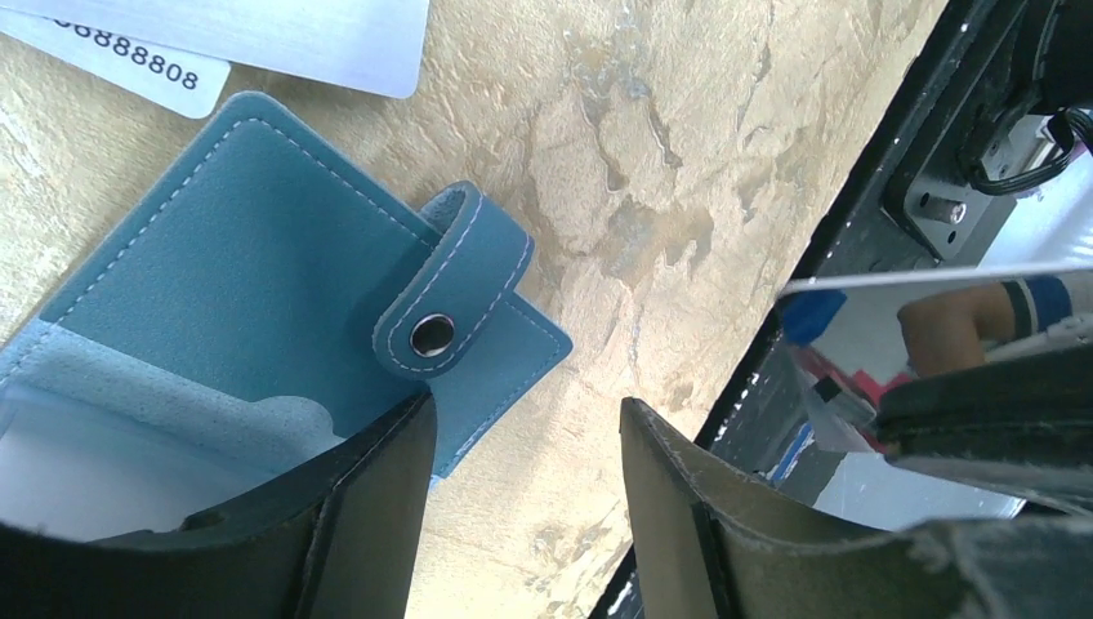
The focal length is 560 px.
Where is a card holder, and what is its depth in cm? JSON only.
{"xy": [279, 303], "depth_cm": 11.3}
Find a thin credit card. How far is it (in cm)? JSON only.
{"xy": [347, 44], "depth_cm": 9.6}
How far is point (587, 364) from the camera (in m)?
0.18
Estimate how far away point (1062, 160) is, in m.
0.27
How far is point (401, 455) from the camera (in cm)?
10.9
